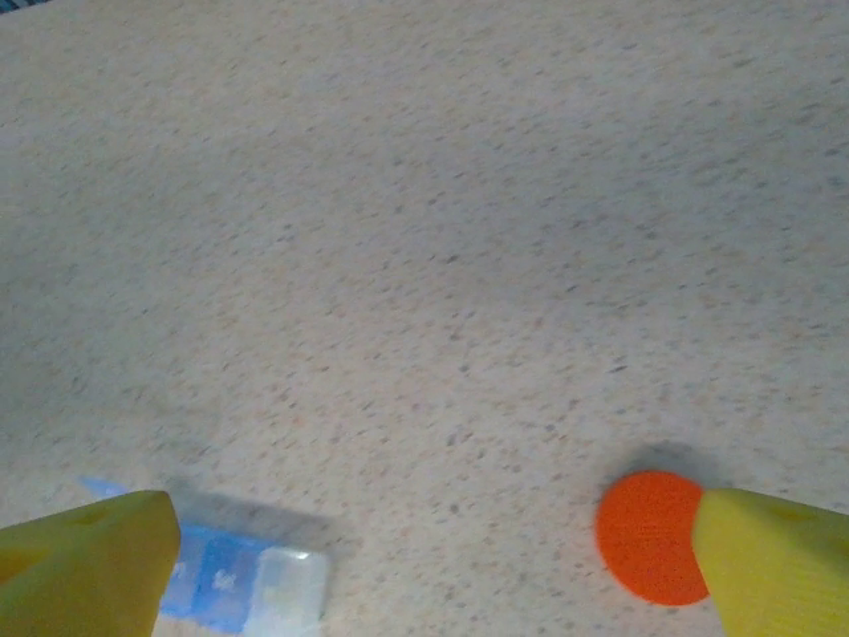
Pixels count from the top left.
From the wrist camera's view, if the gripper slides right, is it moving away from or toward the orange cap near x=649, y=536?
Toward
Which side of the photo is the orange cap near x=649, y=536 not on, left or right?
Left
